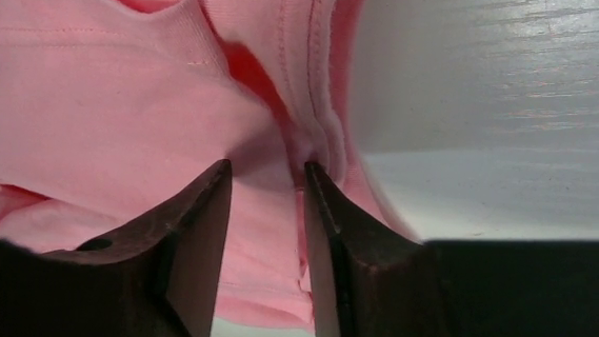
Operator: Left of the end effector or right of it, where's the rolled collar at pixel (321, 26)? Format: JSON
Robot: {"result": "right"}
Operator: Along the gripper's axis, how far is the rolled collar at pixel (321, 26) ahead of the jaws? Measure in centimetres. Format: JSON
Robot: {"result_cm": 0.8}
